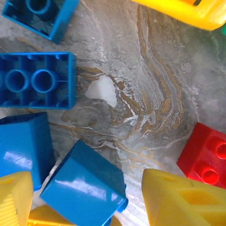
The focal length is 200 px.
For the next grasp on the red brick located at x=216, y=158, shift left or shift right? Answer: Right
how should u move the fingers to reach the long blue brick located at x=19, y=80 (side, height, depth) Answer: Left by 1.6 inches / up by 1.3 inches / forward by 1.9 inches
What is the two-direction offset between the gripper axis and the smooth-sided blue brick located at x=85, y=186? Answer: Left by 0.0 inches / down by 0.5 inches
